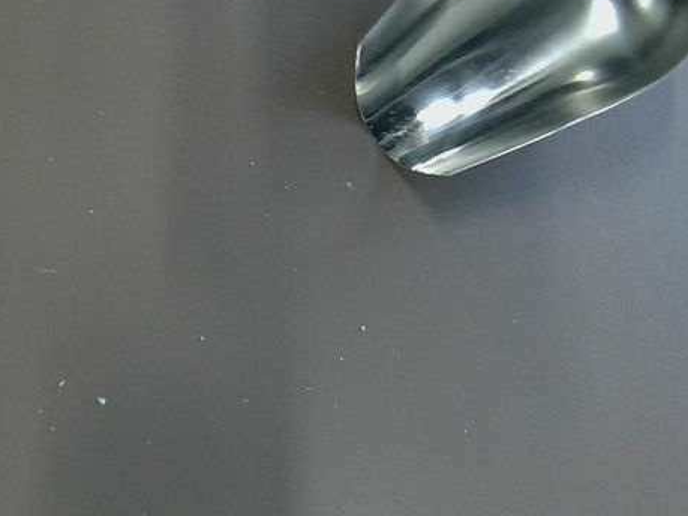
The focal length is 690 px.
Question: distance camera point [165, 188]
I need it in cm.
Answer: 30.2 centimeters from the camera.

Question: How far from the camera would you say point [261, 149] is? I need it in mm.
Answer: Roughly 303 millimeters.

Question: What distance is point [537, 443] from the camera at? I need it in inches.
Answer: Maybe 11.7 inches.

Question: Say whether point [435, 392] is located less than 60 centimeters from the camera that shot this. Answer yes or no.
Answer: Yes

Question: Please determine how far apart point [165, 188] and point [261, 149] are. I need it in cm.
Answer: Straight line: 4.6 centimeters.

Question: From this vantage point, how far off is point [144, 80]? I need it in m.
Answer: I'd say 0.304 meters.

